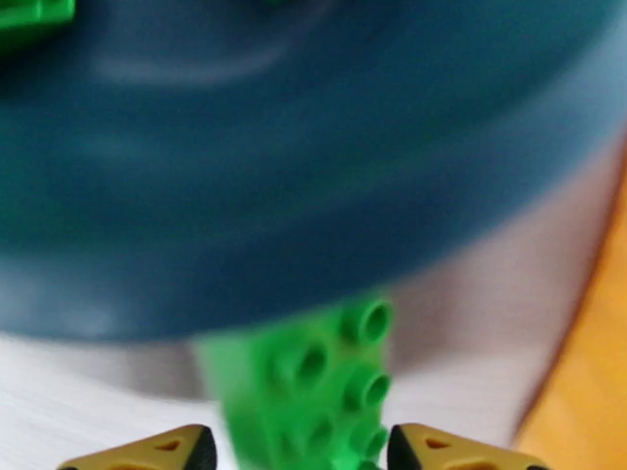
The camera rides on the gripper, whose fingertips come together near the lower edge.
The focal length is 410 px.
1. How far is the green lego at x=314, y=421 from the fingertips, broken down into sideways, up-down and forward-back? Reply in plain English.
Move the gripper 0.1 in to the right, 0.9 in up and 0.3 in back.
